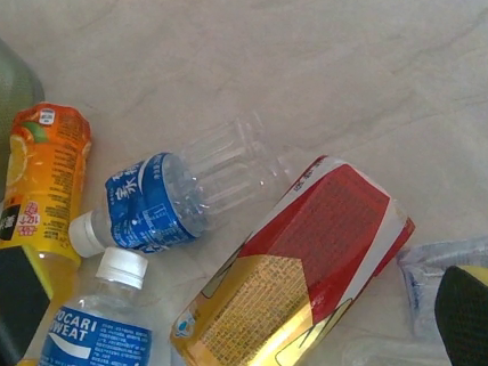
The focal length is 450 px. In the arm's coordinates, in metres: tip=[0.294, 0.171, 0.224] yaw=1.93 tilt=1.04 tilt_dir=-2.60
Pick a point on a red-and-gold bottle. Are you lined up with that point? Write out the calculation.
Red-and-gold bottle: pixel (305, 282)
Going straight down, the gripper lands at: (317, 357)
Gap right in the image ≈ 0.002 m
Gap up in the image ≈ 0.033 m
Image right, in the arm's axes = (cos(yaw), sin(yaw)) = (cos(1.93), sin(1.93)) = (-0.352, 0.936)
Image up, in the arm's axes = (-sin(yaw), cos(yaw)) = (-0.936, -0.352)
Move = gap right · image right + gap up · image up = 0.002 · (-0.352, 0.936) + 0.033 · (-0.936, -0.352) = (-0.032, -0.010) m
New position = tip + move = (0.294, 0.171) + (-0.032, -0.010) = (0.262, 0.161) m
Distance to move = √((-0.032)² + (-0.010)²) = 0.034 m
Lined up (within 0.02 m)? 0.034 ≥ 0.02, so no
